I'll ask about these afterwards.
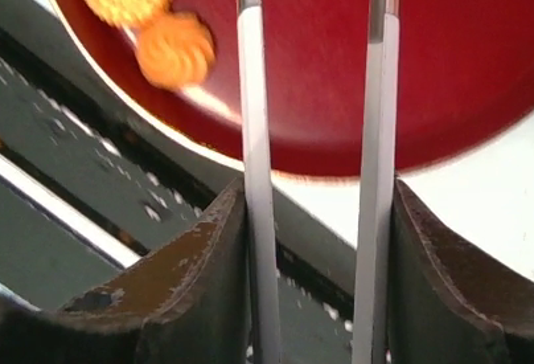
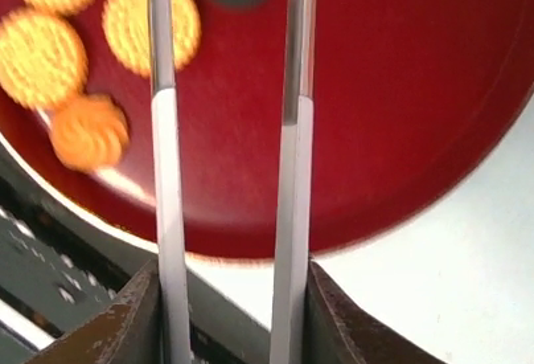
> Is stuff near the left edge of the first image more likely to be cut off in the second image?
yes
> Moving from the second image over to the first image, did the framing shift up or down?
down
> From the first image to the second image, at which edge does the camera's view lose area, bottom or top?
bottom
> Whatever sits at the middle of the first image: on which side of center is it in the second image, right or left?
left
